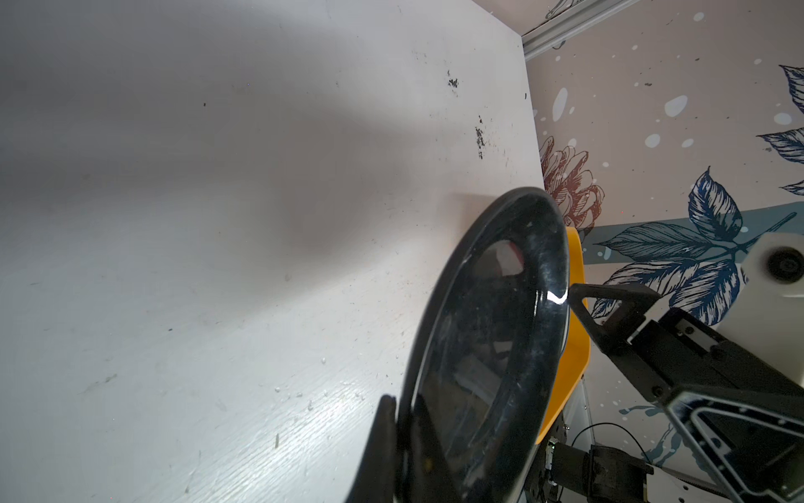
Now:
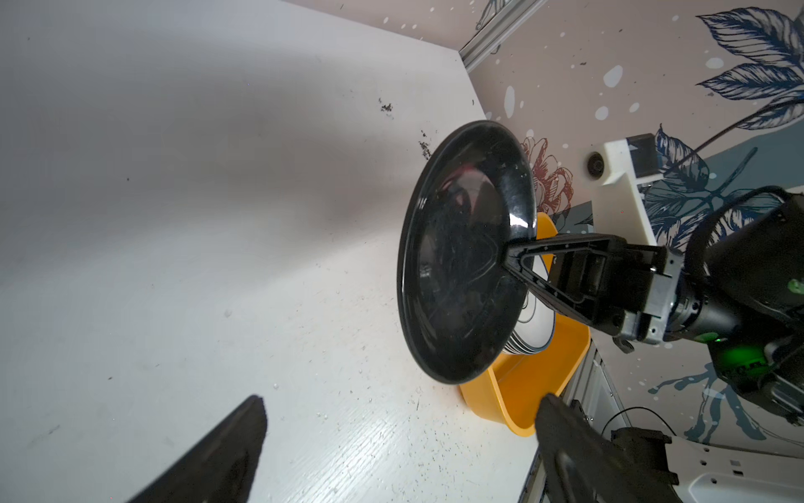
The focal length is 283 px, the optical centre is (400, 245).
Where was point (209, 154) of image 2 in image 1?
[287, 94]
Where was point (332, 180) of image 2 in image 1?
[397, 151]
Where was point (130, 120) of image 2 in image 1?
[211, 32]
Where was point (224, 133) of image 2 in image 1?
[303, 73]
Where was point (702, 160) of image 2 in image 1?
[738, 212]
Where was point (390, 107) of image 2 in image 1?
[456, 83]
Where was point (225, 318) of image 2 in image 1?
[285, 282]
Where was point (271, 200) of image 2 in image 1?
[340, 161]
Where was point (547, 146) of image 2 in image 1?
[587, 160]
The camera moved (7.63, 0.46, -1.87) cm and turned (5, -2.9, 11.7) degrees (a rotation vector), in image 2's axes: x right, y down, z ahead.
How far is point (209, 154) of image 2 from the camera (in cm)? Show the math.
Match in image 1: (287, 94)
Lens distortion: small, but non-square pixels can throw off triangulation
Depth: about 25.7 cm
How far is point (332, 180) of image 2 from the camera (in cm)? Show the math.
Match in image 1: (397, 151)
Lens distortion: small
Corrected for the turn = (397, 151) rotated by (-5, 2.9, -11.7) degrees = (395, 179)
Parallax in x = 395 - 332 = 63 px
Pixels from centre = 395 - 400 = -5 px
Depth = (focal length * move right - pixels from centre * move ahead) / parallax = (283 * 7.63 - (-5) * (-1.87)) / 63 = (2159.29 - 9.35) / 63 = 2149.94 / 63 = 34.1 cm
